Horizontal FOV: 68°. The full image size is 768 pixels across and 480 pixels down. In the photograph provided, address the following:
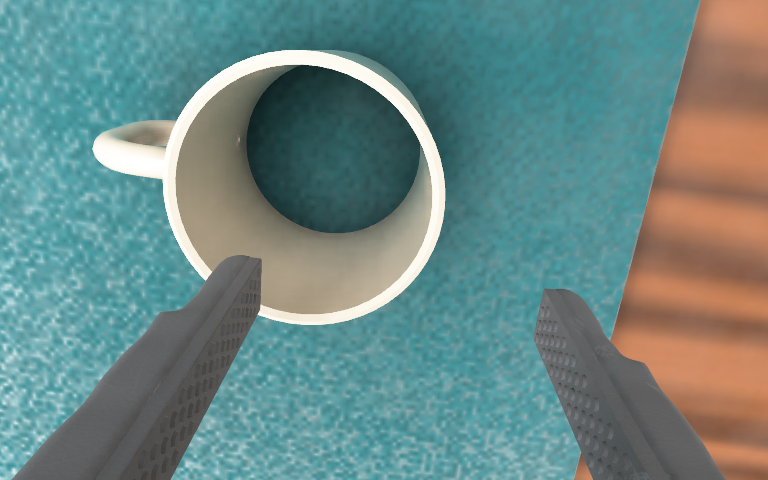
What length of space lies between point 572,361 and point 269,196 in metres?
0.172

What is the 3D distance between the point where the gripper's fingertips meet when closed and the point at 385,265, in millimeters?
46

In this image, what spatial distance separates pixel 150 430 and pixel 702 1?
262 millimetres

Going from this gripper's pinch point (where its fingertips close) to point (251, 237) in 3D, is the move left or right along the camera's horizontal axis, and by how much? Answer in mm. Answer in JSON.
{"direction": "left", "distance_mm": 58}

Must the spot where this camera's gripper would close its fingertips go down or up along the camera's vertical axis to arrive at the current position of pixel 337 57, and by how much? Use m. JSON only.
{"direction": "up", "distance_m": 0.070}

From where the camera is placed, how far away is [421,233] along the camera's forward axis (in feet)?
0.639

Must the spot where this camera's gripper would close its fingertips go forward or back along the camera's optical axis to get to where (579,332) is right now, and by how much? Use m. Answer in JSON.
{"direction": "back", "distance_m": 0.028}

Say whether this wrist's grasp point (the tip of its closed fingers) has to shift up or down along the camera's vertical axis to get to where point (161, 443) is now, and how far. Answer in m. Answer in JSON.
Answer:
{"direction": "down", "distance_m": 0.018}

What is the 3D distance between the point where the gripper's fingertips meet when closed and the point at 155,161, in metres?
0.094

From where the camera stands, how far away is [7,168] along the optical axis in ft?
0.871

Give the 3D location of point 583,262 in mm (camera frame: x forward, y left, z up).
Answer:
(272, -95, -11)

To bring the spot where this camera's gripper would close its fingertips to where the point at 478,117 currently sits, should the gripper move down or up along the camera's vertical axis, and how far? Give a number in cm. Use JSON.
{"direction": "up", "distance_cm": 7.1}

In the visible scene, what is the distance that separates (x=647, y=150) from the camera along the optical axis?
0.830 feet

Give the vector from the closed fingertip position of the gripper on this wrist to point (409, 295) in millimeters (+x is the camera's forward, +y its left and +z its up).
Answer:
(113, -8, -10)

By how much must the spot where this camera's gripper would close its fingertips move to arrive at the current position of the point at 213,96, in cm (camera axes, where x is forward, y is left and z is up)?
(0.6, 5.6, 6.1)

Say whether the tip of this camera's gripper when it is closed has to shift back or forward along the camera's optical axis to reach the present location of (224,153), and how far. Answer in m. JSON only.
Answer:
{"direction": "forward", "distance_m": 0.061}

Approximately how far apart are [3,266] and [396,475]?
23.0cm

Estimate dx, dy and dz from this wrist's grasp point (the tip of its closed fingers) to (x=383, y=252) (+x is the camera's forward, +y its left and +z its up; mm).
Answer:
(60, 5, 12)

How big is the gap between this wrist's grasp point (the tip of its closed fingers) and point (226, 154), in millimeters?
106

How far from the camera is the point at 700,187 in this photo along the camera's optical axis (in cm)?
26.8
